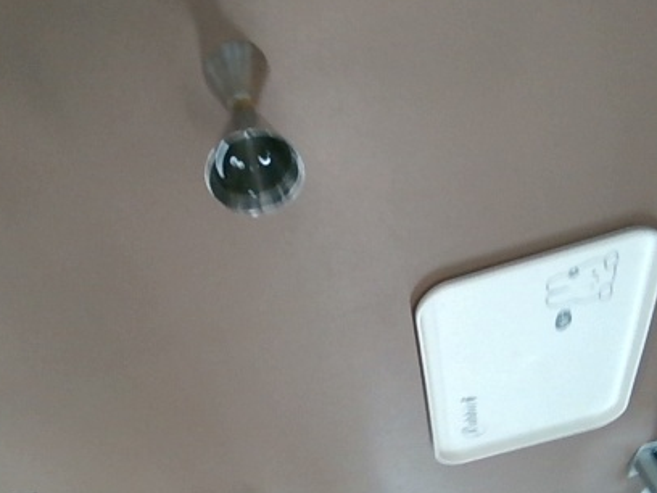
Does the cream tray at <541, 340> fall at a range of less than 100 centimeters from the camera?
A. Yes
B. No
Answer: A.
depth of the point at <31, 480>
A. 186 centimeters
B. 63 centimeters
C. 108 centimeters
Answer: B.
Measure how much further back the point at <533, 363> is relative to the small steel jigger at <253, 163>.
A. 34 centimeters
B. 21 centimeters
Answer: A.
